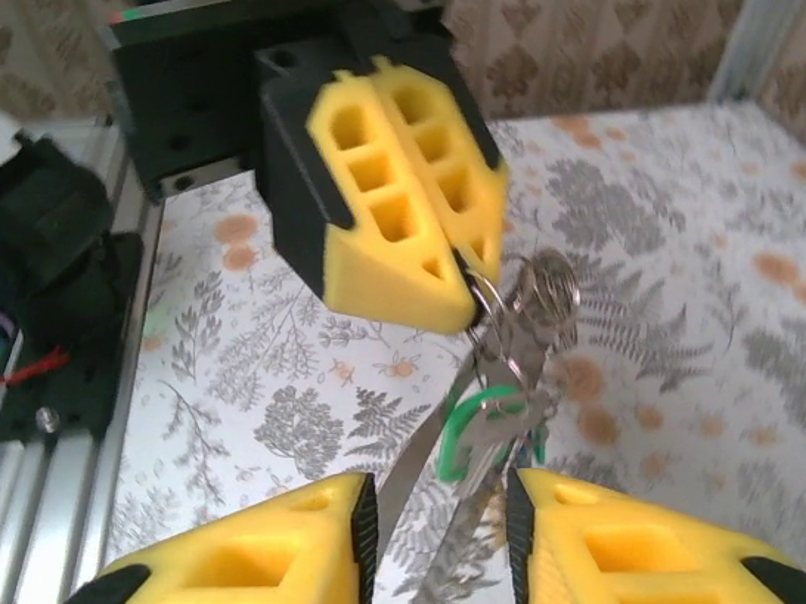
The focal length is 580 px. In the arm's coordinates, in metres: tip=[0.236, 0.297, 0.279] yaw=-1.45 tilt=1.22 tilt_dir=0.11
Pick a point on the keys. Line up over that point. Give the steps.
Keys: at (484, 415)
Where the gripper would land: below the image
Error right in the image ≈ 0.013 m
Error up in the image ≈ 0.037 m
Image right, in the arm's axes = (cos(yaw), sin(yaw)) = (cos(-1.45), sin(-1.45)) = (0.121, -0.993)
Image up, in the arm's axes = (-sin(yaw), cos(yaw)) = (0.993, 0.121)
Move = error right × image right + error up × image up = 0.013 × (0.121, -0.993) + 0.037 × (0.993, 0.121) = (0.038, -0.008) m
Goal = tip + move = (0.236, 0.297) + (0.038, -0.008) = (0.274, 0.289) m
Length of the move = √(0.038² + (-0.008)²) = 0.039 m
Already lined up (within 0.02 m)? 0.039 ≥ 0.02, so no
